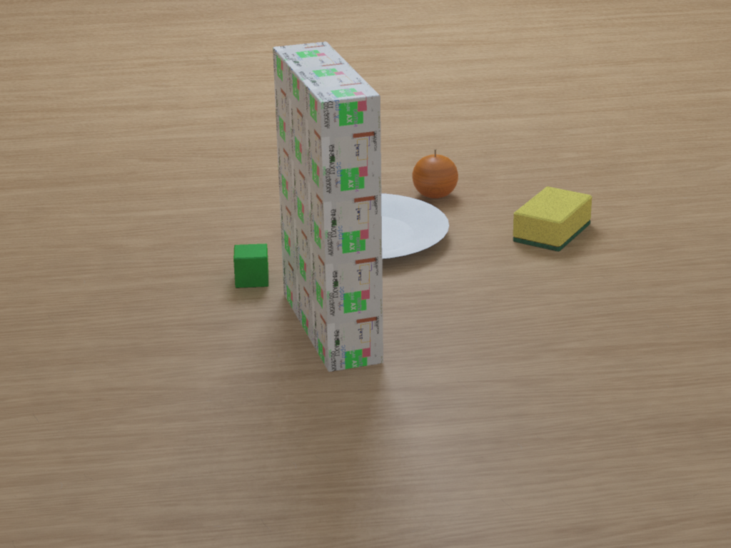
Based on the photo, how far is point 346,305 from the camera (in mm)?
1449

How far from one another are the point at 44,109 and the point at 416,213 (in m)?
0.74

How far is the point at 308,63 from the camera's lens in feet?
4.78

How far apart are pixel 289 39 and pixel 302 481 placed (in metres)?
1.42

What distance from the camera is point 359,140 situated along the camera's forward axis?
1376mm

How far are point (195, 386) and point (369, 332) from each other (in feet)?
0.62

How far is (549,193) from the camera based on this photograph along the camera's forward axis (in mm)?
1798

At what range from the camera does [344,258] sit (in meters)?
1.43

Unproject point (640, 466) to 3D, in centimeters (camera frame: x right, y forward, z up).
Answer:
(25.5, 131.0, -17.8)

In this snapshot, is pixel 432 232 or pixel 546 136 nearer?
pixel 432 232

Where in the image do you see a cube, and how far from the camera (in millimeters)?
(250, 265), 1645 millimeters

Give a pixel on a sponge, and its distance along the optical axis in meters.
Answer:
[552, 218], 1.726 meters

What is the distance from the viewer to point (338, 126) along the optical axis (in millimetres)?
1363

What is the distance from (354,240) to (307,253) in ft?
0.29

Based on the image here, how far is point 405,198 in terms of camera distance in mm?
1854

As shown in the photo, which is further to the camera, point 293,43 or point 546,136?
point 293,43

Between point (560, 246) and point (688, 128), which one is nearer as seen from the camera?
point (560, 246)

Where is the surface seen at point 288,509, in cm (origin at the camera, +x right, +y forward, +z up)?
(-6.9, 125.6, -21.0)

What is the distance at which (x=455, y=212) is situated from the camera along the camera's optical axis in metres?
1.85
